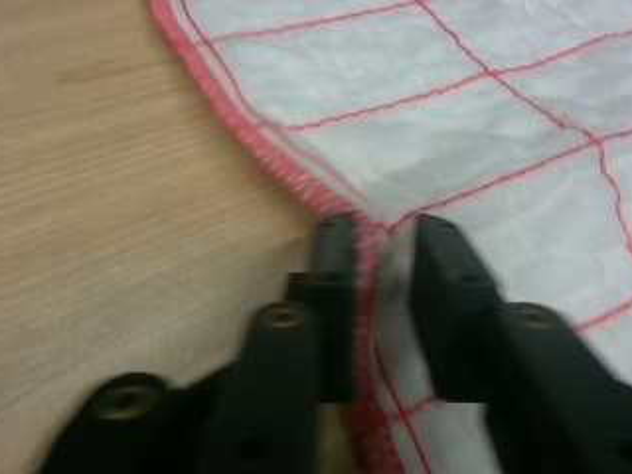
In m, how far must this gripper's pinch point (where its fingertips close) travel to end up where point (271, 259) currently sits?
0.03

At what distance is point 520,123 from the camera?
0.456 feet

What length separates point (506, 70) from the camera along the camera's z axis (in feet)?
0.50

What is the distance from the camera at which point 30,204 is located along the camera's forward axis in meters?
0.12

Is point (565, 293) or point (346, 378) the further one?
point (565, 293)

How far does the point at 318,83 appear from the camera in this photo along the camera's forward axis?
0.475 ft

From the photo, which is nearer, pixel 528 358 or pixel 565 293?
pixel 528 358

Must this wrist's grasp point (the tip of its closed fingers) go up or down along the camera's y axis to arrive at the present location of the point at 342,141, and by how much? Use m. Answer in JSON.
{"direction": "up", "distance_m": 0.037}

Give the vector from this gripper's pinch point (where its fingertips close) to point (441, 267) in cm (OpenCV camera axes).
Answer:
(0.6, -0.2, -3.4)

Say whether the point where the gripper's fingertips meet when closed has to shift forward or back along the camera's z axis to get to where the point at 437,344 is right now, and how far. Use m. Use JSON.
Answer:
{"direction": "back", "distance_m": 0.036}

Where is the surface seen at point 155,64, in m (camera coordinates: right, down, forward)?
(-0.054, -0.058, 0.147)

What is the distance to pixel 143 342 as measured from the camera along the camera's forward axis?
102 mm

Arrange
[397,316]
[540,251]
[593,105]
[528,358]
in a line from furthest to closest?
[593,105], [540,251], [397,316], [528,358]

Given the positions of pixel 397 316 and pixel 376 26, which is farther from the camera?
pixel 376 26

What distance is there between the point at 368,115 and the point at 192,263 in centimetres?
7.2

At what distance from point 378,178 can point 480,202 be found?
31 millimetres

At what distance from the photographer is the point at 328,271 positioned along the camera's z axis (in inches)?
3.16

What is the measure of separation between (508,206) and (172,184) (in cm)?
9.7

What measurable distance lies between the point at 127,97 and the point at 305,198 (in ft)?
0.23

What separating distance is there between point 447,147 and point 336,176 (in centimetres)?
3.9

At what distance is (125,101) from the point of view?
13.8 centimetres

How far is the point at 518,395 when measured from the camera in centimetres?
5.8

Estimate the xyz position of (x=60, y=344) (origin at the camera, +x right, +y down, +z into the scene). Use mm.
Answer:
(-58, 25, 101)

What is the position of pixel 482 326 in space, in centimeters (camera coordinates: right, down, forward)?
(2.9, 1.5, 7.2)

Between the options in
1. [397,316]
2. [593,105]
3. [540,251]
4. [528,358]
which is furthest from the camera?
[593,105]

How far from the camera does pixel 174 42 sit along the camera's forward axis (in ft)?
0.50

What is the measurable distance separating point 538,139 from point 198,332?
11.9 cm
